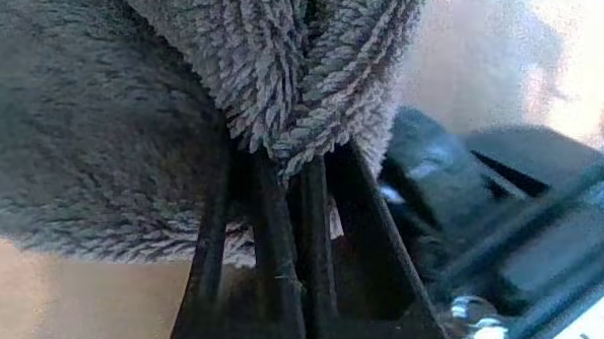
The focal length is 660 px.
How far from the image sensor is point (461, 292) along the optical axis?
0.481m

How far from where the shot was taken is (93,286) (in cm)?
44.7

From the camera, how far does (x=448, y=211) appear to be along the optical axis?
54.1 centimetres

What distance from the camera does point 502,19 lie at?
0.597 metres

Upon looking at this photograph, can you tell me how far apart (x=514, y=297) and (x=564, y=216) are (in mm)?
74

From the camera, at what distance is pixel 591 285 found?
1.496ft

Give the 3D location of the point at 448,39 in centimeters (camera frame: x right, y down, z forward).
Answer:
(11.9, -10.9, 56.3)

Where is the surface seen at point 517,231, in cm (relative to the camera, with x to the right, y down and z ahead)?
(15.1, 4.4, 49.2)

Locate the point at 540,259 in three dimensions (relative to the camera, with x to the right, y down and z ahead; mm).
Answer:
(156, 59, 461)

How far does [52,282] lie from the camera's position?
42.3cm

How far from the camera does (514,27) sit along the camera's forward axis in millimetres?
615

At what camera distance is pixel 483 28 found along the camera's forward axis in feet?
1.925

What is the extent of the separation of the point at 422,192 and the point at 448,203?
2.1 cm

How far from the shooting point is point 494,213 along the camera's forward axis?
53.6 centimetres

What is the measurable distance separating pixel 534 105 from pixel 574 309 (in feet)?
0.989
